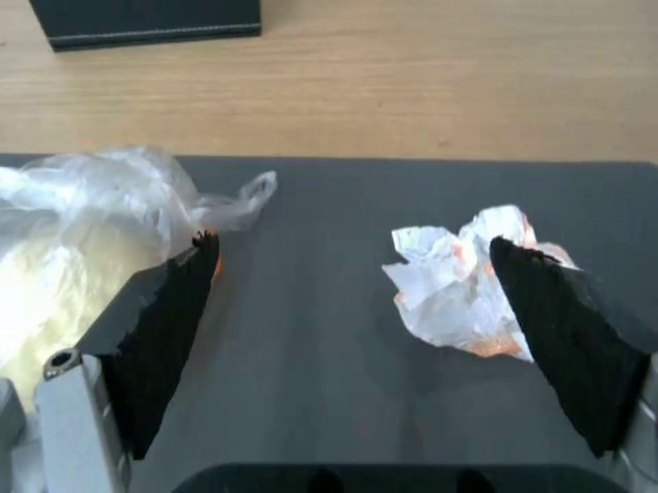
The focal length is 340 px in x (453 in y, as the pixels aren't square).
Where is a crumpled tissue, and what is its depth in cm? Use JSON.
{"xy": [460, 287], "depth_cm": 17.0}
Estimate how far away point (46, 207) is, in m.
0.131
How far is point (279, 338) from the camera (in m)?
0.174
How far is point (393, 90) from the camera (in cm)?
30.2
